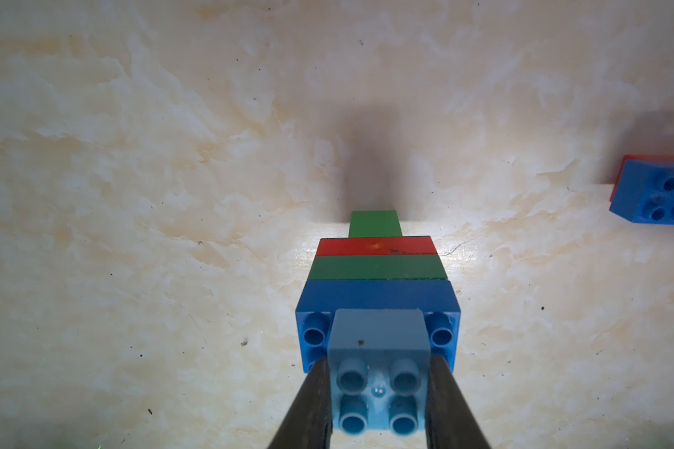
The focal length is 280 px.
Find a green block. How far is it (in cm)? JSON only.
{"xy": [379, 277], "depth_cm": 12.5}
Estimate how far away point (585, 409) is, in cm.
27.9
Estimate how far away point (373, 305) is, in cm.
11.0
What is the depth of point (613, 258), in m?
0.217
